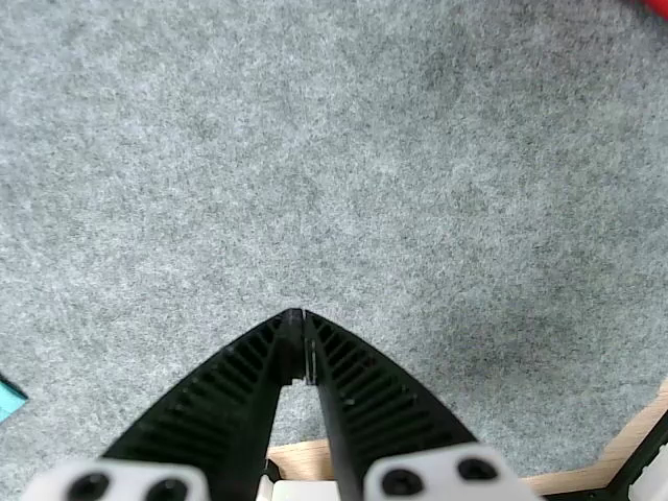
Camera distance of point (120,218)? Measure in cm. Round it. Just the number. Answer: 21
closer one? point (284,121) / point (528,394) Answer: point (284,121)
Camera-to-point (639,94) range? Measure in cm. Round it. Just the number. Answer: 19
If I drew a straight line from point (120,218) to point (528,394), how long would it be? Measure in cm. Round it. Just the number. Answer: 22
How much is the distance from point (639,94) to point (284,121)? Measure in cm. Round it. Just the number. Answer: 15
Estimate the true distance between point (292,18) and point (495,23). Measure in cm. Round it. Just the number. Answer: 8
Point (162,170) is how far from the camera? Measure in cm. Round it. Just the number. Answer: 21
